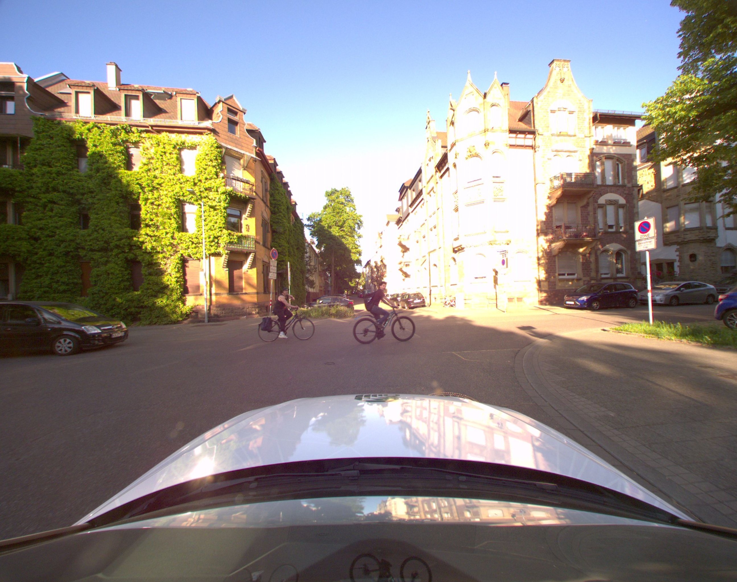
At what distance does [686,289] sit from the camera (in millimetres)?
17051

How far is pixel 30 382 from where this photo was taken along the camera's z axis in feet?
17.9

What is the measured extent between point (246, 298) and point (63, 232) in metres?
9.77

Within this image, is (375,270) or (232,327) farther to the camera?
(375,270)

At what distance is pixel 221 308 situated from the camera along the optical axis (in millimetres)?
16703

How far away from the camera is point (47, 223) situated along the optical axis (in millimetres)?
14986

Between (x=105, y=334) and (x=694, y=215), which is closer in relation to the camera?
(x=105, y=334)

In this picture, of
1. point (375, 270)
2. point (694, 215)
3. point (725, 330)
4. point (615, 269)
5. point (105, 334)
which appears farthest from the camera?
point (375, 270)

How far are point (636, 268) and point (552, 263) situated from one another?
7394mm

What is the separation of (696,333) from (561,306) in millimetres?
12526

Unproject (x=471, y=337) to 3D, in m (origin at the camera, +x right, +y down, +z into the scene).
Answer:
(2.97, 1.46, 8.43)

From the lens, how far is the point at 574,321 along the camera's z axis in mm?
11086

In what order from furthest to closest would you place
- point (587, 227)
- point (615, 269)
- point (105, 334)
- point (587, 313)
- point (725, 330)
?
point (615, 269)
point (587, 227)
point (587, 313)
point (105, 334)
point (725, 330)

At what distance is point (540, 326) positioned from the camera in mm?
10149

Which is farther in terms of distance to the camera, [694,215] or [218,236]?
[694,215]

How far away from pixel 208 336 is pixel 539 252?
20885 mm

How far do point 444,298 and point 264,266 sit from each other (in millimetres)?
15249

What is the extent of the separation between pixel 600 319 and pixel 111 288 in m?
24.4

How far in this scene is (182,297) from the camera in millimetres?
16260

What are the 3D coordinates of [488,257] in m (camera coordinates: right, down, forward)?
(8.05, -2.19, 19.40)

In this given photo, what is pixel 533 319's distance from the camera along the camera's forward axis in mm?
12223

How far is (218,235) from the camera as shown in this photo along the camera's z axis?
16376mm

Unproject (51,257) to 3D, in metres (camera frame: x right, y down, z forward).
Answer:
(-17.42, -1.67, 14.92)
